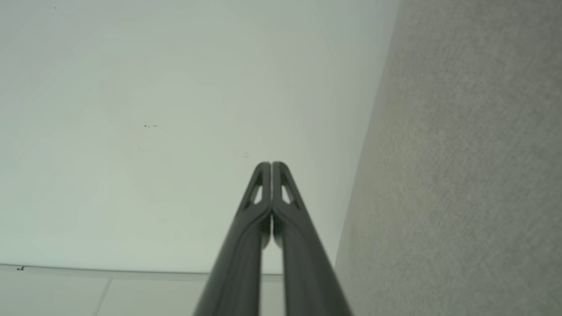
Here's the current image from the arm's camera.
[INFO] which farther the surface at (162, 100) or the surface at (533, 214): surface at (162, 100)
[INFO] 3D dist the surface at (144, 30) to the surface at (136, 223) (inches): 20.0
[INFO] camera range to the surface at (288, 64) (inches): 19.7
[INFO] nearer to lens (the surface at (113, 81) / the surface at (136, 223)): surface at (113, 81)
